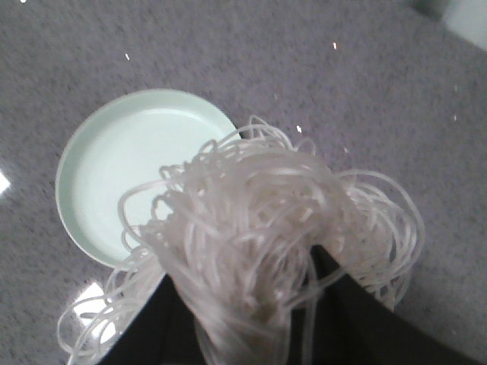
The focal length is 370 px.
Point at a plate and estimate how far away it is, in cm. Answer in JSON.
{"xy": [144, 131], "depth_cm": 40.2}
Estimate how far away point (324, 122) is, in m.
0.40
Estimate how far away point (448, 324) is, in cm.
31.5
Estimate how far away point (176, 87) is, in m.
0.43
